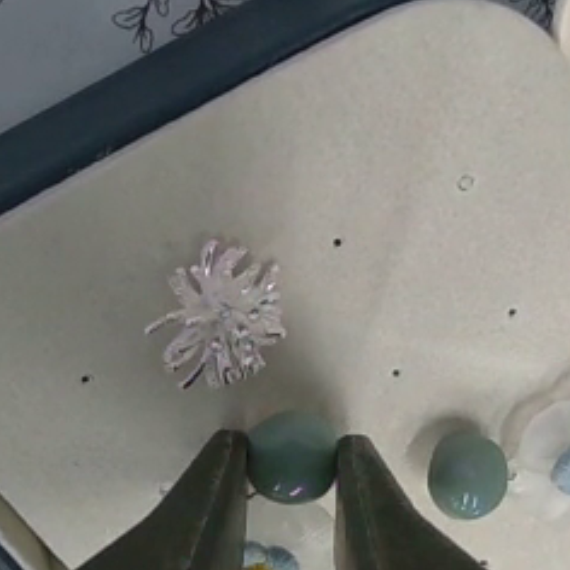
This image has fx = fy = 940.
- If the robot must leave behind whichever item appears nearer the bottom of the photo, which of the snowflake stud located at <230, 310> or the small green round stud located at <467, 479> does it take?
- The snowflake stud.
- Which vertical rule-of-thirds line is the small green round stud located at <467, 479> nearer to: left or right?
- Right.
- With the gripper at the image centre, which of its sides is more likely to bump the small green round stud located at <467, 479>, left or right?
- Right.
